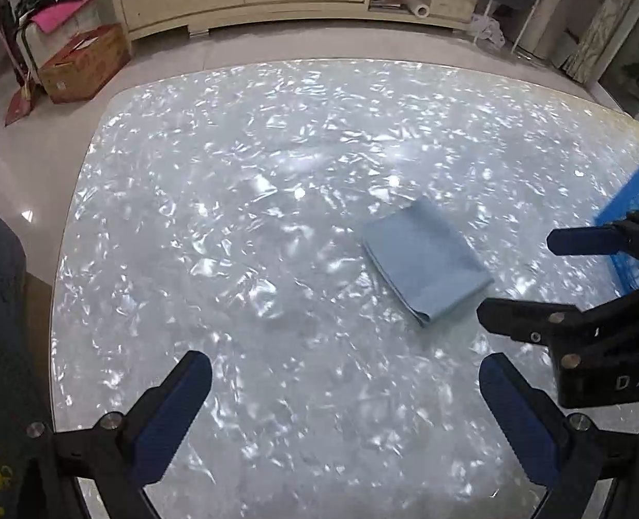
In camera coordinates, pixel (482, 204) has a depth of 24.2 centimeters.
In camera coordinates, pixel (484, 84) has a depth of 33.2 centimeters.
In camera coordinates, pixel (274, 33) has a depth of 109.8 centimeters.
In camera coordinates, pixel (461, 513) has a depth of 14.2 centimeters.
